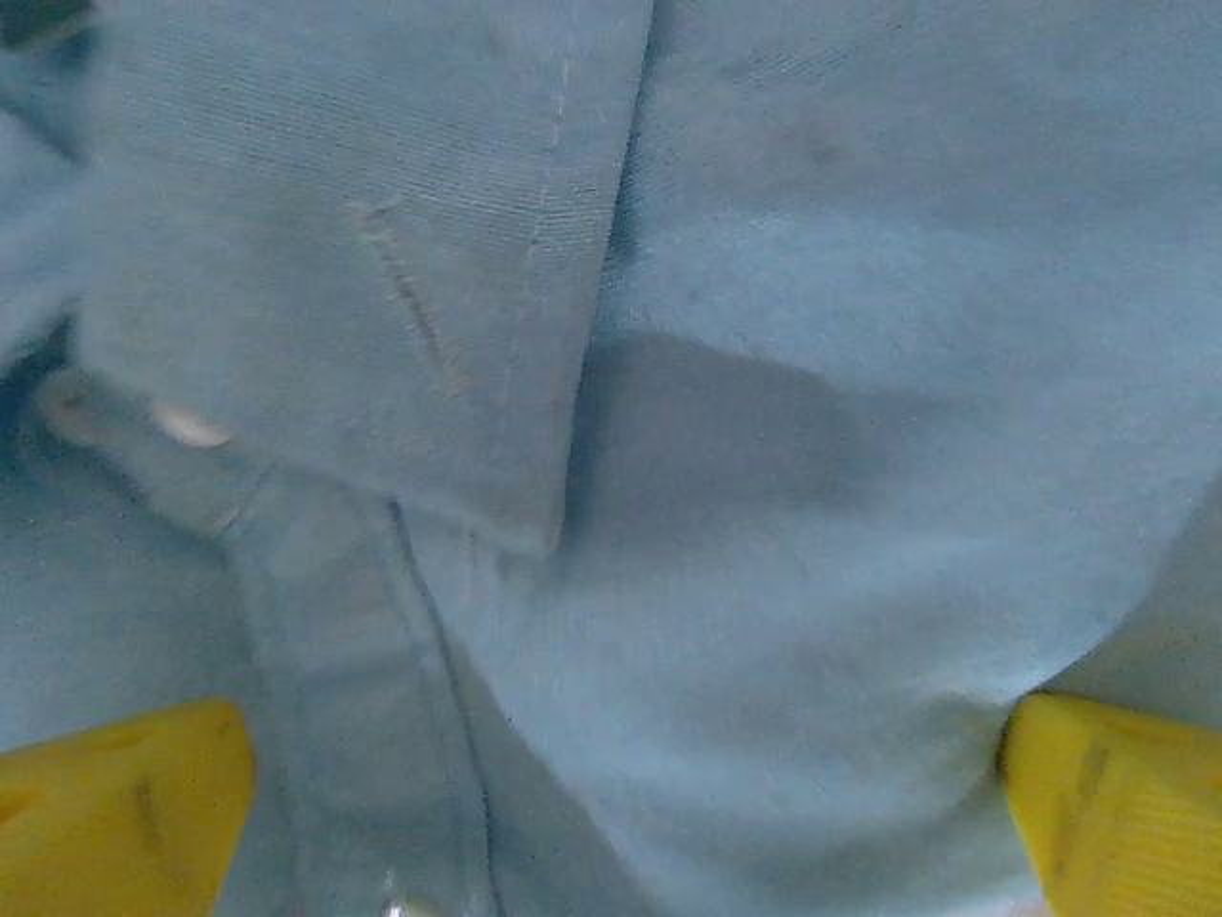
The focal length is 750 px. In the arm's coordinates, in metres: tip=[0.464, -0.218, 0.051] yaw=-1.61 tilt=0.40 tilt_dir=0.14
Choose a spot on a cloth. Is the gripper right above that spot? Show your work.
Cloth: pixel (604, 300)
Going straight down, the gripper lands at: (626, 726)
Error right in the picture ≈ -0.002 m
Error up in the picture ≈ 0.054 m
Picture right, in the arm's axes = (cos(yaw), sin(yaw)) = (cos(-1.61), sin(-1.61)) = (-0.039, -0.999)
Picture up, in the arm's axes = (-sin(yaw), cos(yaw)) = (0.999, -0.039)
Move = error right × picture right + error up × picture up = -0.002 × (-0.039, -0.999) + 0.054 × (0.999, -0.039) = (0.054, 0.000) m
New position = tip + move = (0.464, -0.218) + (0.054, 0.000) = (0.518, -0.218) m
Length of the move = √(0.054² + 0.000²) = 0.054 m
Lined up (within 0.02 m)? 0.054 ≥ 0.02, so no
